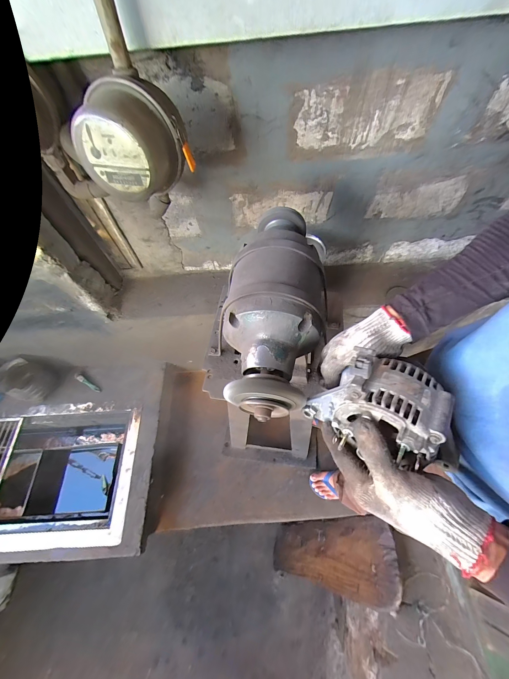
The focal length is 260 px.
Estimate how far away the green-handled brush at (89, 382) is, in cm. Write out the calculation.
Edges: (75, 374), (101, 391)
Real size across the view ≈ 15.0 cm
Apparent size = √((101 − 75)² + (391 − 374)²) = 31 px
Distance from the camera = focal length × real size / apparent size = 260 × 15.0 / 31 = 125.8 cm
